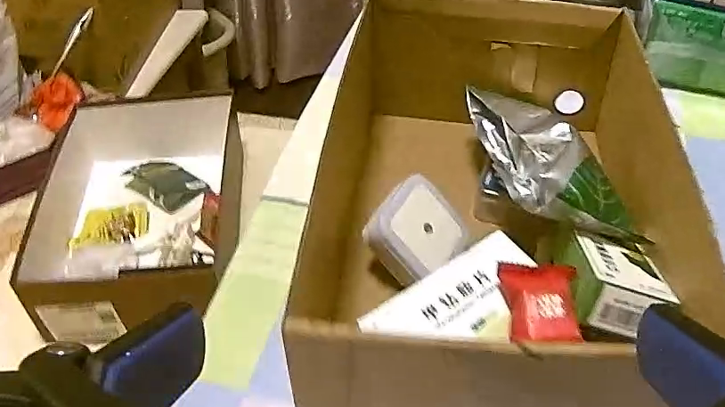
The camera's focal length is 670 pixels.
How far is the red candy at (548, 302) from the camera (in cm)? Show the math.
Physical size: about 3.9 cm
Endpoints: (506, 305), (574, 301)
Size in pixels = sqrt((574 - 506)^2 + (305 - 301)^2) = 68 px
Distance from the camera = focal length * physical size / size in pixels = 670 * 3.9 / 68 = 38.4 cm
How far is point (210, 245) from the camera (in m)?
0.81
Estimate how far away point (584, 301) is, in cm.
36.2
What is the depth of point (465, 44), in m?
0.55
